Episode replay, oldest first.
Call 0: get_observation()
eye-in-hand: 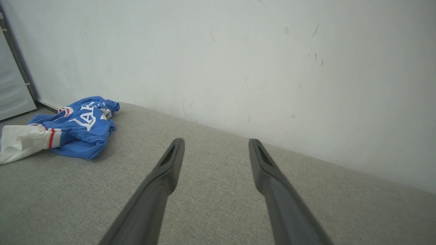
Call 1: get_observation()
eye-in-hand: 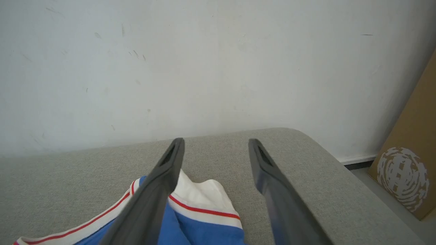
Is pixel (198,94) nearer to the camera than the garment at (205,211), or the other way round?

The closer one is the garment at (205,211).

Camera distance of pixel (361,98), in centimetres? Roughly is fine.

I'd estimate 58 cm.

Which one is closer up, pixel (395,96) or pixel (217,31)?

Pixel (217,31) is closest.

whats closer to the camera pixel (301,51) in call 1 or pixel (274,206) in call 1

That would be pixel (274,206) in call 1.

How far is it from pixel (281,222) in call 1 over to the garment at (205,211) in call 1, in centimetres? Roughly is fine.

They're about 18 cm apart.

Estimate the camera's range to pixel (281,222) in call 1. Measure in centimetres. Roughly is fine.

About 6 cm.

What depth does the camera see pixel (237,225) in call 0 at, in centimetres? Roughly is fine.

Its depth is about 22 cm.

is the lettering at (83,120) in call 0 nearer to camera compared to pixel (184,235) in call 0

No.

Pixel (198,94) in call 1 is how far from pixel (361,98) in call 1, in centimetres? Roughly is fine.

That's roughly 57 cm.

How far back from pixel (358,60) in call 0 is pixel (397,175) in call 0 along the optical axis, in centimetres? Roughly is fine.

6 cm farther.

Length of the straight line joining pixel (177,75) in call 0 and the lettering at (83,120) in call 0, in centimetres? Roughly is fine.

Best guess: 32 cm.

